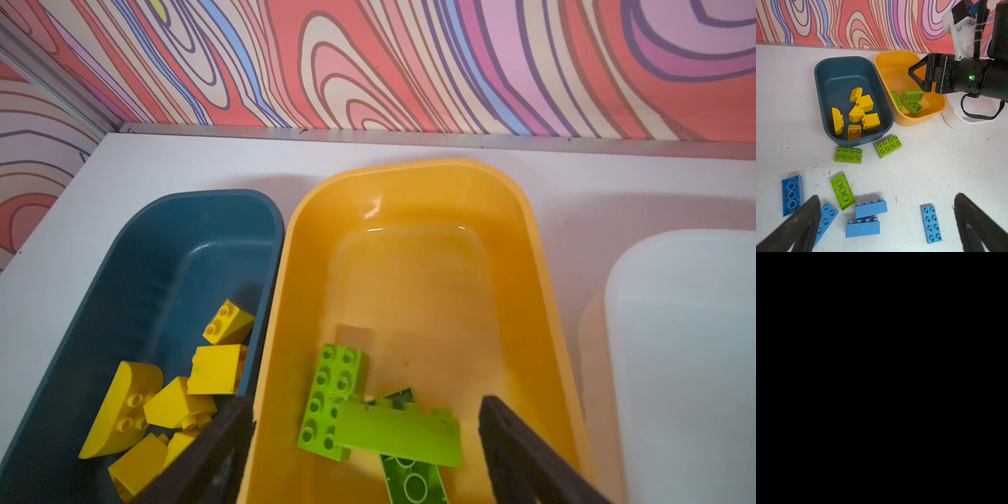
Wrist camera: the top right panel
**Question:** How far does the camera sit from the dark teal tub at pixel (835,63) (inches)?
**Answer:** 16.1 inches.

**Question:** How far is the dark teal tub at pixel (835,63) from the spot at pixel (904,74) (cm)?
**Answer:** approx 23.8 centimetres

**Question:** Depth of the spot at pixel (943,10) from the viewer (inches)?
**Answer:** It's 19.7 inches away.

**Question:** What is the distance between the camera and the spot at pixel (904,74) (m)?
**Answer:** It's roughly 0.510 metres from the lens.

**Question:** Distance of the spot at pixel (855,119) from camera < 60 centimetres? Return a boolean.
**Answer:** true

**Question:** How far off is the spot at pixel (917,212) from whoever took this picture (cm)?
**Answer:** 32.4 centimetres, roughly.

